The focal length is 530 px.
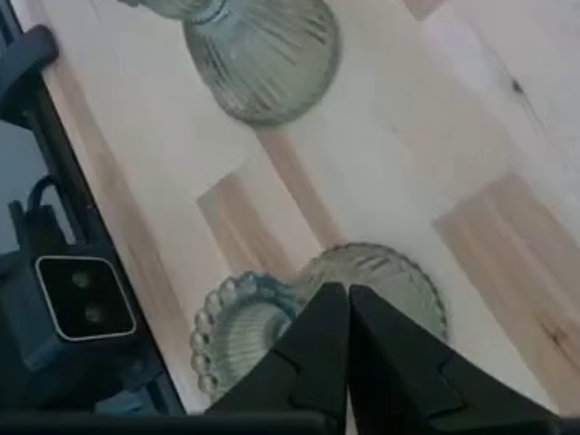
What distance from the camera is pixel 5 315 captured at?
0.231 meters

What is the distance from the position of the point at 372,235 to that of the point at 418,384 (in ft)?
0.513

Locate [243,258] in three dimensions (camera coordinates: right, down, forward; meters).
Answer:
(-0.021, 0.019, 0.243)

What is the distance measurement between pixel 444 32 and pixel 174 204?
0.146 metres

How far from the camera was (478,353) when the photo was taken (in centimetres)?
19.6

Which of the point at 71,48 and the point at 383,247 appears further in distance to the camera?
the point at 71,48

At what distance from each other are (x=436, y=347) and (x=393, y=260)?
13.9 centimetres

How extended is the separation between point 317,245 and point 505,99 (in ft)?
0.310

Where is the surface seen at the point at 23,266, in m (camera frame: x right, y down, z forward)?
(-0.114, 0.021, 0.231)

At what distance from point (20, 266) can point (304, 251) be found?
12.3cm

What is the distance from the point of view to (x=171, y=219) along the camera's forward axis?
0.263 metres

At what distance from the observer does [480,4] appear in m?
0.211

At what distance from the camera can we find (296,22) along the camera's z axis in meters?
0.232

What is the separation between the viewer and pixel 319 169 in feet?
0.763

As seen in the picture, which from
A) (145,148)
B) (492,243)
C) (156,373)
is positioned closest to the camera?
(492,243)

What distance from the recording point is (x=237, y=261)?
24.5 cm

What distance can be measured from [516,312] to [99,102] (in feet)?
0.769

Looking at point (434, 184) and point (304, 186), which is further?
point (304, 186)

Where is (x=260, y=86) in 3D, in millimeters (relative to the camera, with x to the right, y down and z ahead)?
(-13, -57, 233)

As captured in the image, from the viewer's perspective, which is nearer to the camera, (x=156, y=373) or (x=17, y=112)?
(x=156, y=373)

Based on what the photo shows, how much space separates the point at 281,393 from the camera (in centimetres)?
6.3

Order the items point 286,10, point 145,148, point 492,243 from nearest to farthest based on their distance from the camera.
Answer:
point 492,243 < point 286,10 < point 145,148

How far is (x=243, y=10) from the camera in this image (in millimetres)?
210
